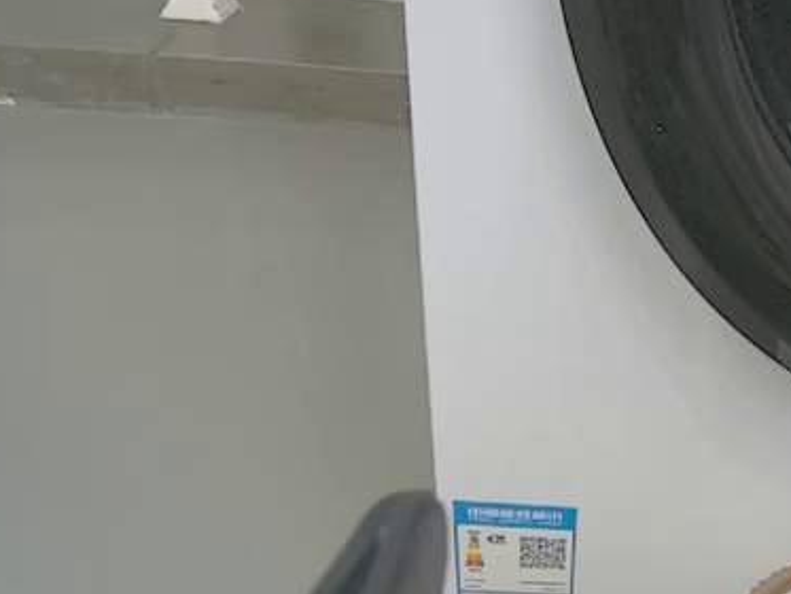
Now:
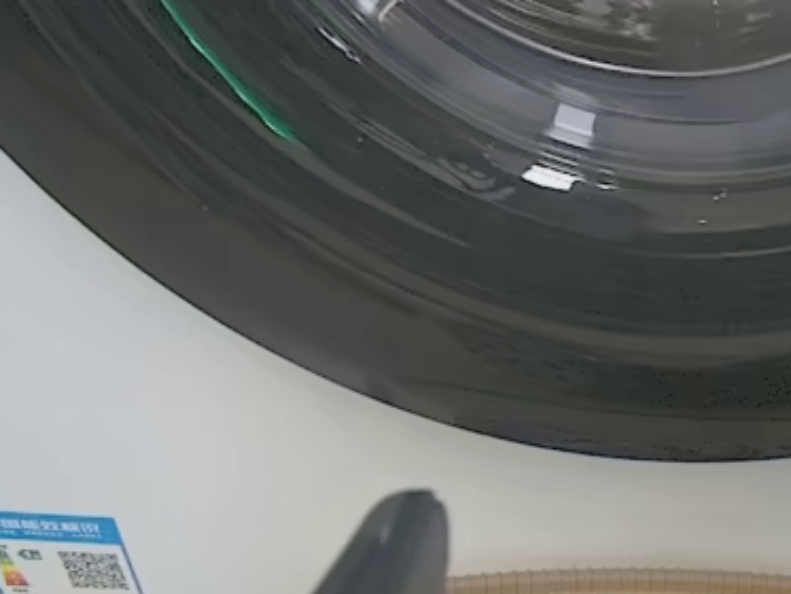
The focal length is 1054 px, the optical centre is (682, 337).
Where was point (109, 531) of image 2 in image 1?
[569, 519]
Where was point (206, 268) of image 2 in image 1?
[760, 310]
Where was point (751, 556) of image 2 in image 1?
out of view
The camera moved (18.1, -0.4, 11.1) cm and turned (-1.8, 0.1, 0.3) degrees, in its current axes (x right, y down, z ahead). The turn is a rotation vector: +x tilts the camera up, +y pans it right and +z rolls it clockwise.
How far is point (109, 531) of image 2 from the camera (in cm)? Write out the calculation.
In image 1: (569, 519)
Lens distortion: small
With the camera's turn undone = (569, 519) rotated by (1.8, -0.1, -0.3) degrees = (569, 486)
Parallax in x = 569 - 109 = 460 px
Pixels from centre = 569 - 682 = -113 px
Depth = (focal length * move right - pixels from centre * move ahead) / parallax = (1054 * 18.1 - (-113) * 11.1) / 460 = (19077.4 - (-1254.3)) / 460 = 20331.7 / 460 = 44.2 cm
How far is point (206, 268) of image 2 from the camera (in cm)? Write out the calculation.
In image 1: (760, 310)
Lens distortion: small
With the camera's turn undone = (760, 310) rotated by (1.8, -0.1, -0.3) degrees = (758, 276)
Parallax in x = 758 - 206 = 552 px
Pixels from centre = 758 - 682 = 76 px
Depth = (focal length * move right - pixels from centre * move ahead) / parallax = (1054 * 18.1 - 76 * 11.1) / 552 = (19077.4 - 843.6) / 552 = 18233.8 / 552 = 33.0 cm
